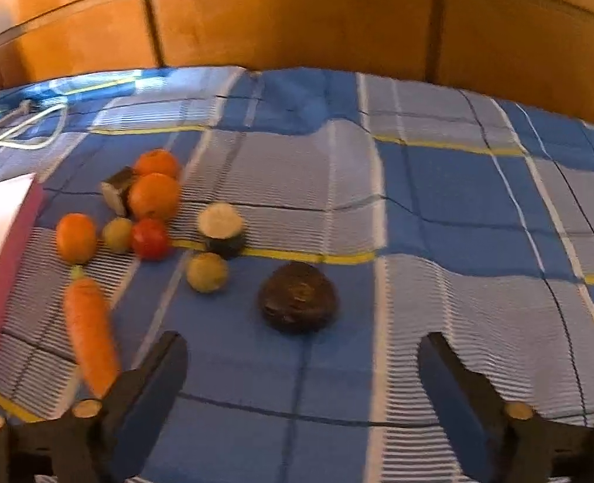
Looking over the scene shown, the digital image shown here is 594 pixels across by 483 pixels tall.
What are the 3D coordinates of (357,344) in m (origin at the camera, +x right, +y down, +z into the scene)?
(0.033, 0.056, 0.189)

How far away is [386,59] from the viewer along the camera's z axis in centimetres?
43.3

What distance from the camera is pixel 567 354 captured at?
0.168 meters

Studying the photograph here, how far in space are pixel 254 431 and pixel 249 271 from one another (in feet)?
0.349

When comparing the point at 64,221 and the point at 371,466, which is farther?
the point at 64,221

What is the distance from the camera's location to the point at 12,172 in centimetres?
34.6

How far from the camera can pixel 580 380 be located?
0.154 meters

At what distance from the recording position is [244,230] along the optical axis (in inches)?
9.42

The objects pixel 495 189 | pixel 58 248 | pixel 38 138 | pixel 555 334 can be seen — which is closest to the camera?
pixel 555 334

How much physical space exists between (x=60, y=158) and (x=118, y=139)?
0.077 metres

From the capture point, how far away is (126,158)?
1.118 ft

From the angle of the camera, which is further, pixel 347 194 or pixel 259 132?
pixel 259 132

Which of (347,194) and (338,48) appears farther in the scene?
(338,48)

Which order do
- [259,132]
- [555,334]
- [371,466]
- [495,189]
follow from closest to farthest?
[371,466] < [555,334] < [495,189] < [259,132]

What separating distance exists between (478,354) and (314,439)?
100 millimetres

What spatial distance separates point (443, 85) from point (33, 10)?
67.4 centimetres

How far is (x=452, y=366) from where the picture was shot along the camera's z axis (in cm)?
8.7

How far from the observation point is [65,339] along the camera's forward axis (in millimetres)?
192

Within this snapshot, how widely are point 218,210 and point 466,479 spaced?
0.722ft

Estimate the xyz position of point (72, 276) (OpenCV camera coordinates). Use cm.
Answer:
(-16.9, 2.7, 23.2)

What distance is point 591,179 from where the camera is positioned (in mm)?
291

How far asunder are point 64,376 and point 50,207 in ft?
0.630

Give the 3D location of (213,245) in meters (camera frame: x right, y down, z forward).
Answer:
(-0.055, 0.003, 0.233)
